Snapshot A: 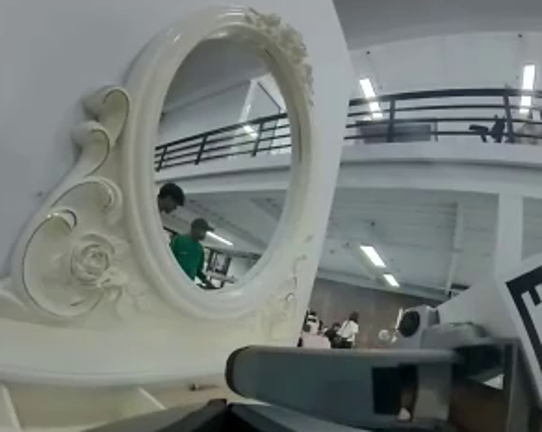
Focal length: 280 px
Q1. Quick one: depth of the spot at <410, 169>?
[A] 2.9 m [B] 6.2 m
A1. A

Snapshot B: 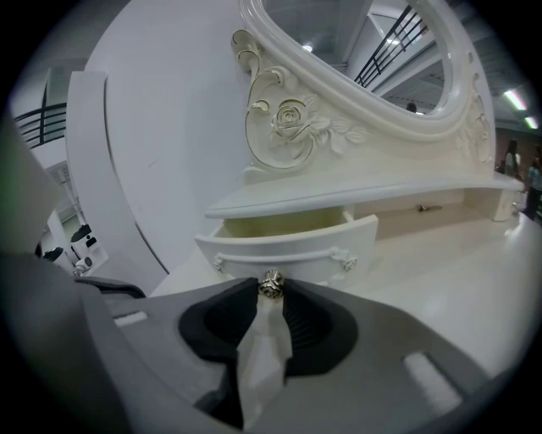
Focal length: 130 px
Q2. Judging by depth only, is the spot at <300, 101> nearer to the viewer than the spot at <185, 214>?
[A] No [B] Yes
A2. B

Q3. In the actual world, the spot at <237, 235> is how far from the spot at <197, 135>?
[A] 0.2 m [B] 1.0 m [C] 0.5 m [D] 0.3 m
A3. D

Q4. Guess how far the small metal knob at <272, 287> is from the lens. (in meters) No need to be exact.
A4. 0.1 m

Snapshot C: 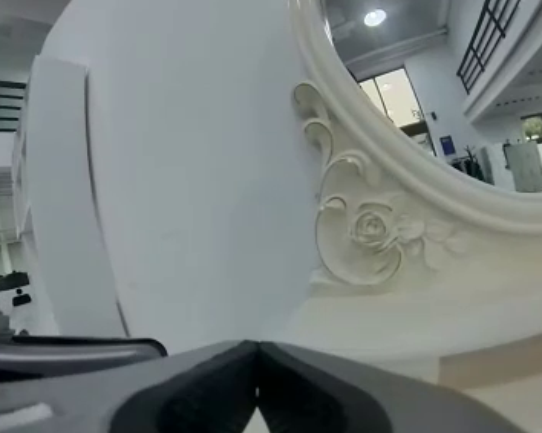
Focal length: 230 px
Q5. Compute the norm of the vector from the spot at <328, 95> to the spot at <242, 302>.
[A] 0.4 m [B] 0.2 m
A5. A

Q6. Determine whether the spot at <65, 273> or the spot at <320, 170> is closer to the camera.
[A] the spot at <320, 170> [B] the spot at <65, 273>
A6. A

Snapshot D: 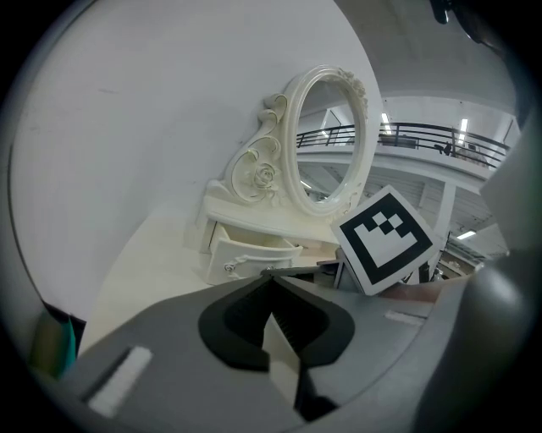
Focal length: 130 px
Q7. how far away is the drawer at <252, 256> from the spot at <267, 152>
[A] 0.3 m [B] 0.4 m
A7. A

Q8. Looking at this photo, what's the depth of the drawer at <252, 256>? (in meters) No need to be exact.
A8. 0.2 m

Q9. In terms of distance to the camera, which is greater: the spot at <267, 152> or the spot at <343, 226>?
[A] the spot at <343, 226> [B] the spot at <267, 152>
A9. B

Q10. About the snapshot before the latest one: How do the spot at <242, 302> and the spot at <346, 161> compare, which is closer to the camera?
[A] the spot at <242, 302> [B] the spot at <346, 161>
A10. B

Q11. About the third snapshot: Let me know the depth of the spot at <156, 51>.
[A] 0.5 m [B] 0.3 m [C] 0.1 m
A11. A

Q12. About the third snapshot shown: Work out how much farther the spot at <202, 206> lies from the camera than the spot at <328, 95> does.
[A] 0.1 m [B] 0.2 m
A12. B

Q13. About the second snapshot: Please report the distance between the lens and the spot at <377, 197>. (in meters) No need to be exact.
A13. 0.1 m

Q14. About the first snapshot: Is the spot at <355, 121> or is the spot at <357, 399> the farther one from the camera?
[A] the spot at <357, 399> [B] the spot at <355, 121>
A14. B

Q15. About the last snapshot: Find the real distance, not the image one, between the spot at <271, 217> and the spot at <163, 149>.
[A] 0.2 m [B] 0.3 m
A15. B

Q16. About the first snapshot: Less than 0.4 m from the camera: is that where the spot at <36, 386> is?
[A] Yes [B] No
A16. A

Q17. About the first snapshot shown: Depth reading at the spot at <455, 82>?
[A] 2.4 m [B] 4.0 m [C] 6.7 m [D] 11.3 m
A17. B

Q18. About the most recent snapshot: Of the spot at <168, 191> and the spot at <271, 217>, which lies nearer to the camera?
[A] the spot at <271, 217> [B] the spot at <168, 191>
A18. B

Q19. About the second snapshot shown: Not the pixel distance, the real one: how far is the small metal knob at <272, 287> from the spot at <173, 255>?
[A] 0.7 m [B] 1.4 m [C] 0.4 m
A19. A

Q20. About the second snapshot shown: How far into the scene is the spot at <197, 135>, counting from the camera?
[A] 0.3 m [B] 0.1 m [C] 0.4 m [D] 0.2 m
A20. A

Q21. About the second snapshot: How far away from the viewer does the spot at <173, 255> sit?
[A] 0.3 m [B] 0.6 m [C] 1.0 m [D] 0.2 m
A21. B

